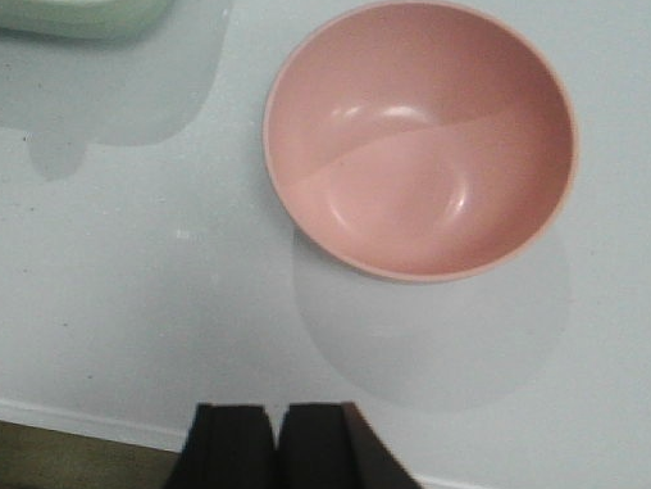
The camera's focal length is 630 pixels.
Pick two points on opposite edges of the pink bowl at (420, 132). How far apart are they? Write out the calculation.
True size ≈ 13.4 cm
Edge pixels: (264, 140), (574, 140)
Size in the image = 574 − 264 = 310 px
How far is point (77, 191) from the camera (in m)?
0.339
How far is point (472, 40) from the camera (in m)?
0.300
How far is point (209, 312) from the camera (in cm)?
31.9
